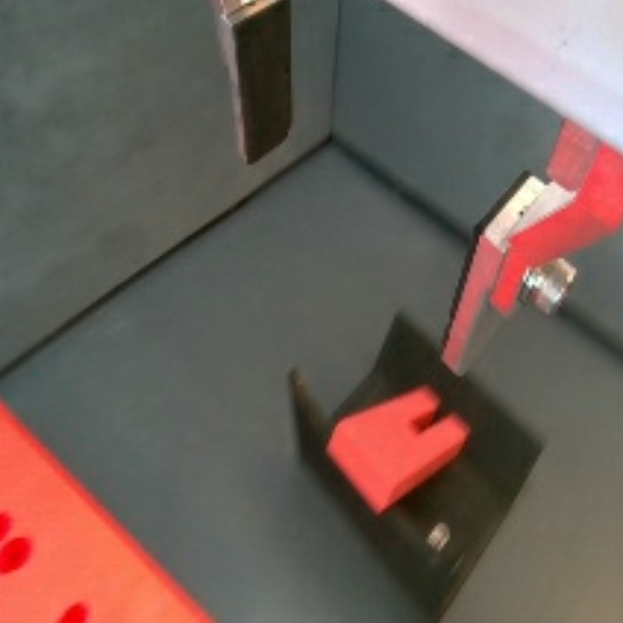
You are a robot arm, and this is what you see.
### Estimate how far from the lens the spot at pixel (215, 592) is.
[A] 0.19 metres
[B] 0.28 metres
B

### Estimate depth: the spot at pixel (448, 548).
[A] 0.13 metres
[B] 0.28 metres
B

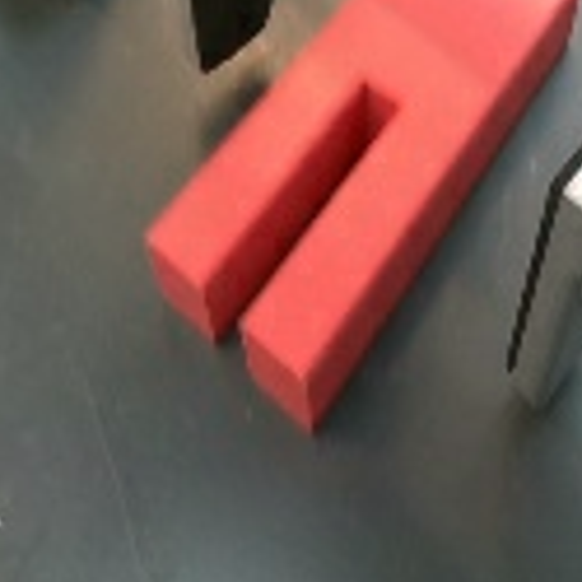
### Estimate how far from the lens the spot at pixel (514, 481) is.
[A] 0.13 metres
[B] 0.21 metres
A

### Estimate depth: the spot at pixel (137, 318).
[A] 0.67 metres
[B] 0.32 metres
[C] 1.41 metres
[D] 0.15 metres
D

